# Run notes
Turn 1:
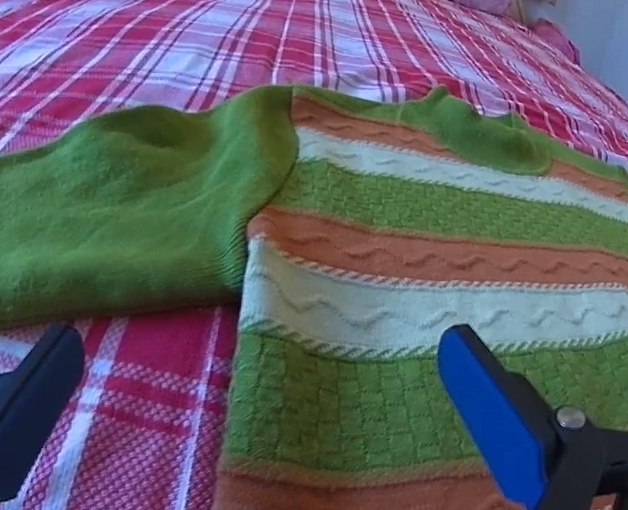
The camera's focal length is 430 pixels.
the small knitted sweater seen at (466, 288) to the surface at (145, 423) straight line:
15 cm
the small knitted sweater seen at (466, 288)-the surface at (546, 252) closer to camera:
The small knitted sweater seen at (466, 288)
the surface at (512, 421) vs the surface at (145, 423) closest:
The surface at (512, 421)
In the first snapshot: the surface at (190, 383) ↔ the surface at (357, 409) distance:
6 cm
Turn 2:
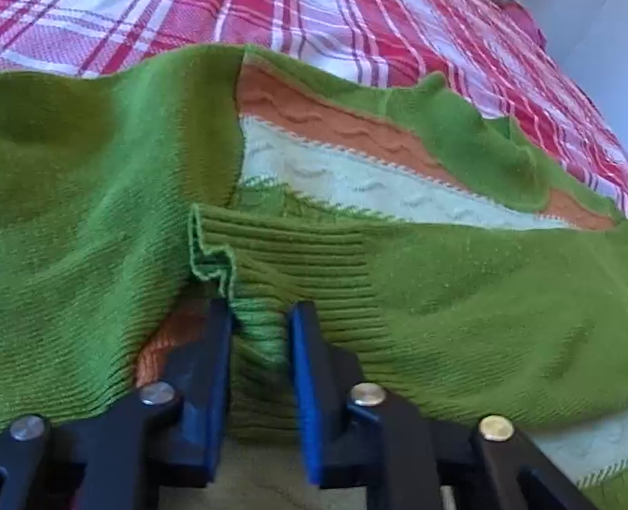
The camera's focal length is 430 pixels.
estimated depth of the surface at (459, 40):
49 cm
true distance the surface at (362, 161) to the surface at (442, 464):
16 cm
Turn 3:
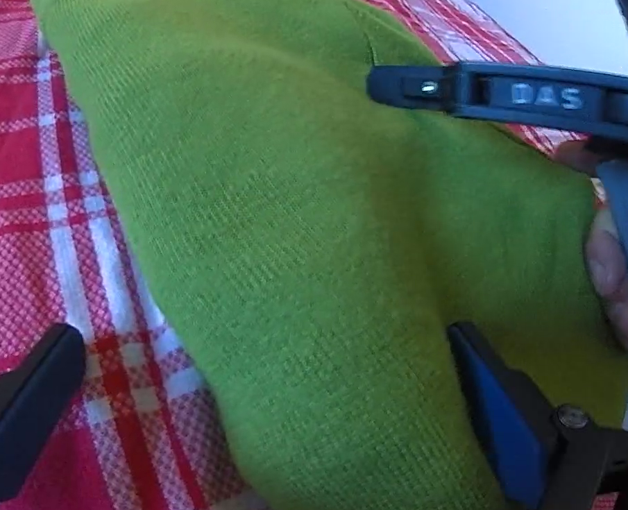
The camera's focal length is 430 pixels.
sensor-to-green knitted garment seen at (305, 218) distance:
11 cm
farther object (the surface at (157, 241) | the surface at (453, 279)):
The surface at (453, 279)
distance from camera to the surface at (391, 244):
11 cm
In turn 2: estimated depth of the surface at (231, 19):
25 cm
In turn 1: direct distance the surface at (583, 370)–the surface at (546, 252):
9 cm
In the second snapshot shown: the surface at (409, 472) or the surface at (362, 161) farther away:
The surface at (362, 161)
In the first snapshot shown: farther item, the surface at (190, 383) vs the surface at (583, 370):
The surface at (583, 370)
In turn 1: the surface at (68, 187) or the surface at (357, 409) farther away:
The surface at (68, 187)
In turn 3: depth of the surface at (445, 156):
16 cm
